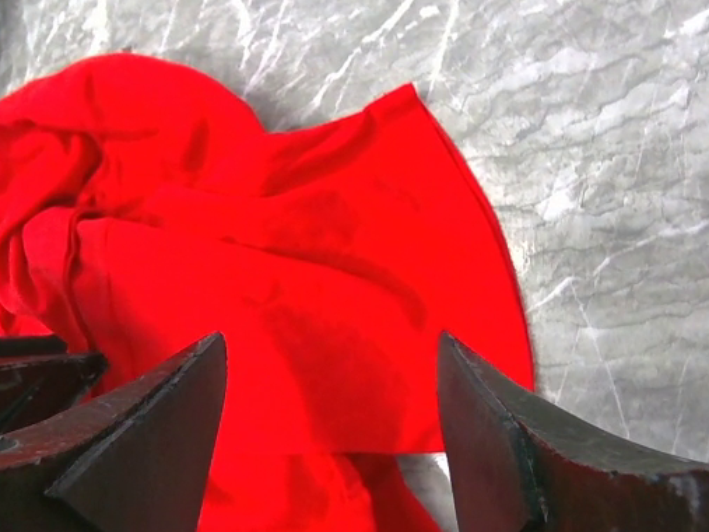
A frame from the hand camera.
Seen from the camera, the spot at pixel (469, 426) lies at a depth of 4 inches.
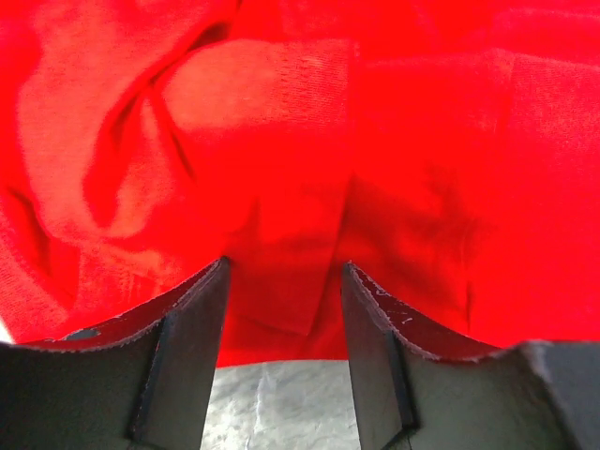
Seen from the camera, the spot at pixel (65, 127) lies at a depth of 5 inches.
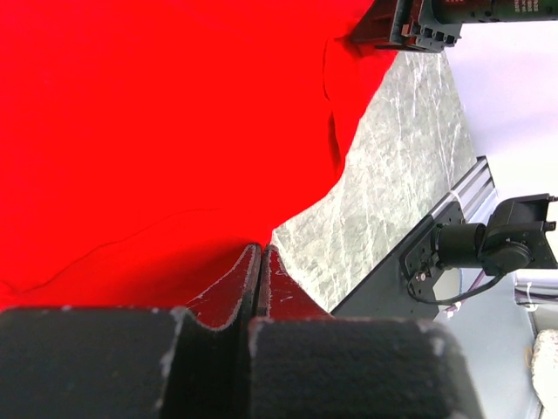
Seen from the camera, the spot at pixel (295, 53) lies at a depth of 14 inches.
